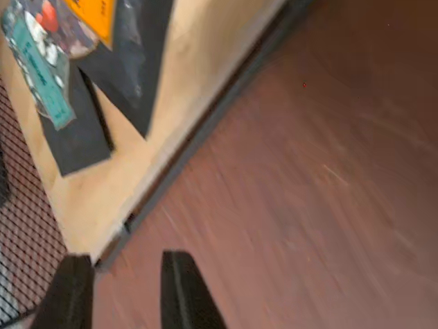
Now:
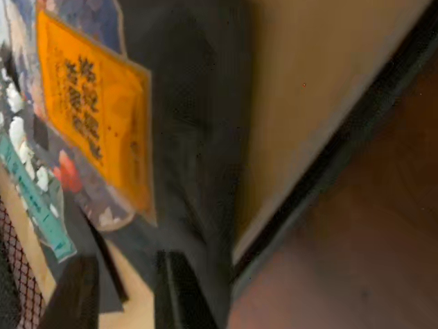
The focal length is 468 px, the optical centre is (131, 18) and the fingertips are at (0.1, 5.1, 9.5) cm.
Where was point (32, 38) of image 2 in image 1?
out of view
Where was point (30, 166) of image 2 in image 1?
[42, 43]
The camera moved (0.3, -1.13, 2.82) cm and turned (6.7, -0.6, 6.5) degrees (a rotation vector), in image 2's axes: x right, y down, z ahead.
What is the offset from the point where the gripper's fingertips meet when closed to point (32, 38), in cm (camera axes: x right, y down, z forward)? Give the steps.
In image 1: out of view, so can't triangulate
Depth ≈ 13.1 cm
Right of the camera = (x - centre x) × depth / focal length = (32 - 131) × 13.1 / 468 = -2.8 cm
Down from the camera = (y - centre y) × depth / focal length = (38 - 18) × 13.1 / 468 = 0.6 cm
From the fingertips = (right, down, depth) - fingertips = (-2.8, 0.6, 13.1) - (0.1, 5.1, 9.5) = (-2.9, -4.5, 3.6) cm
Between the fingers? no
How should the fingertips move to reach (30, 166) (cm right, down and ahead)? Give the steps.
In image 1: (42, 43)
Lens distortion: small, but non-square pixels can throw off triangulation
Depth ≈ 16.1 cm
Right of the camera ≈ -3.5 cm
Down from the camera ≈ 4.8 cm
From the fingertips = (right, down, depth) - fingertips = (-3.5, 4.8, 16.1) - (0.1, 5.1, 9.5) = (-3.6, -0.3, 6.6) cm
Between the fingers? no
